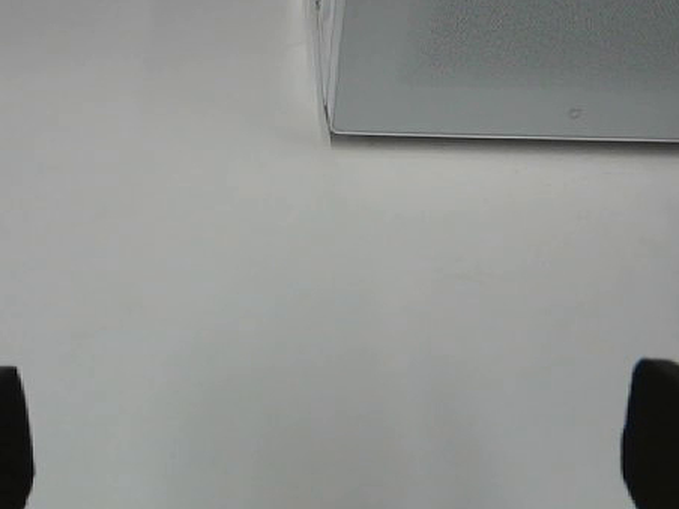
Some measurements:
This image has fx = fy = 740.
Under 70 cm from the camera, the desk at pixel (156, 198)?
Yes
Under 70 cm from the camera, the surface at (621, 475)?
Yes
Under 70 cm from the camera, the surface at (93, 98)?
Yes
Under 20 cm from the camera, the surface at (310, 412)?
No
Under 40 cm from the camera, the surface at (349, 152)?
No
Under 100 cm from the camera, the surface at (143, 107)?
Yes
